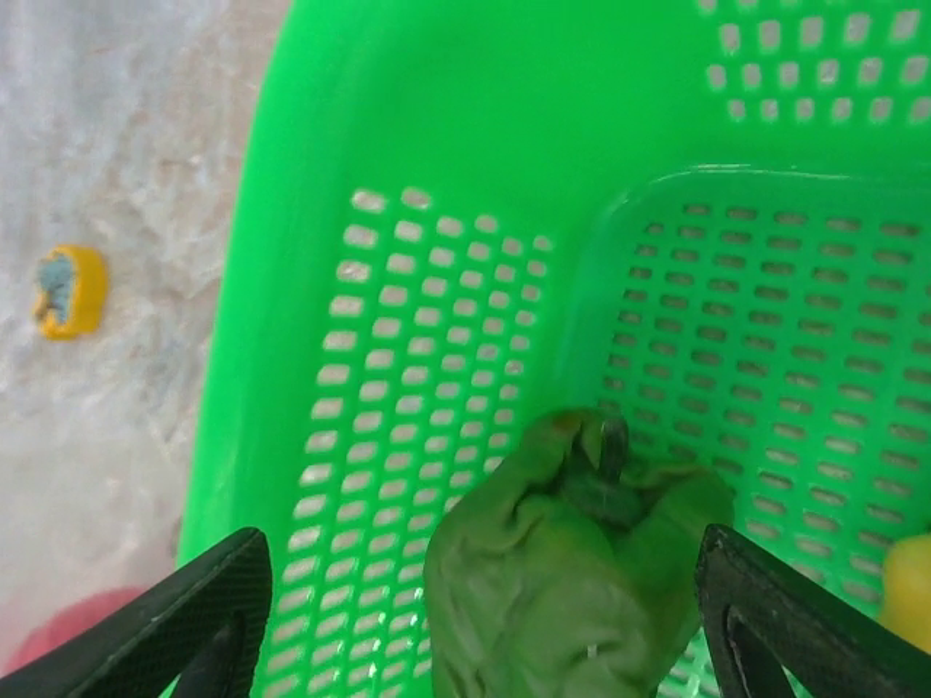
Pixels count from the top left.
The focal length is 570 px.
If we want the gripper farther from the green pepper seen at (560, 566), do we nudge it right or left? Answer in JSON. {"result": "left"}
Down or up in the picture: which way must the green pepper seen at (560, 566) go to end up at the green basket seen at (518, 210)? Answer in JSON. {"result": "up"}
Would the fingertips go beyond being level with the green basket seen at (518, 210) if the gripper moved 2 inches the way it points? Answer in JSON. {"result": false}
